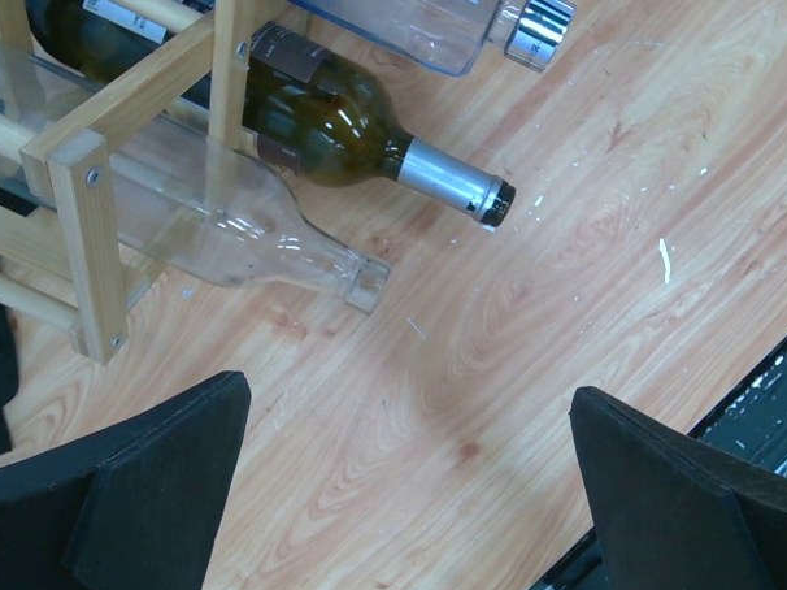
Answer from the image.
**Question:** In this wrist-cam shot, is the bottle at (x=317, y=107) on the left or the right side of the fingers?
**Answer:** Left, judging by the image.

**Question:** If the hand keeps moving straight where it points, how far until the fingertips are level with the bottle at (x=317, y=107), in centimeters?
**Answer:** Roughly 20 centimeters ahead of the tips.

